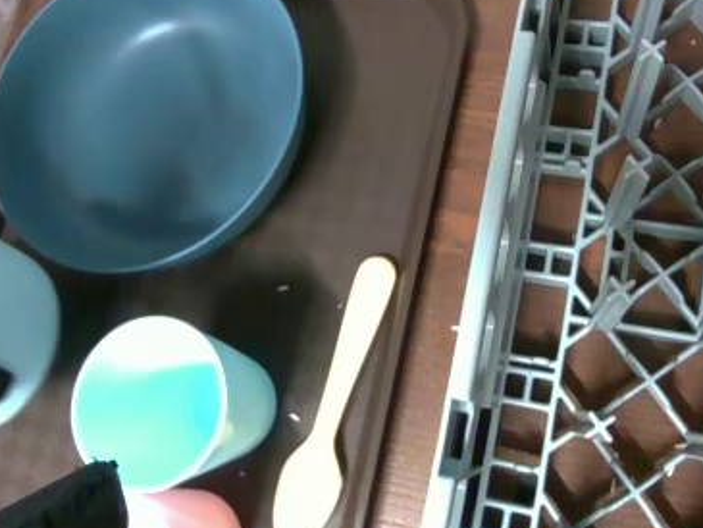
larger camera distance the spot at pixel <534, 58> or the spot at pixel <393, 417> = spot at pixel <393, 417>
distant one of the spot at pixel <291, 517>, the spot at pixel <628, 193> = spot at pixel <291, 517>
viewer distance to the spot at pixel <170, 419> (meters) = 0.337
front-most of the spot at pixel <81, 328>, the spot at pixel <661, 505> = spot at pixel <661, 505>
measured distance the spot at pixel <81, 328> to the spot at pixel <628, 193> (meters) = 0.328
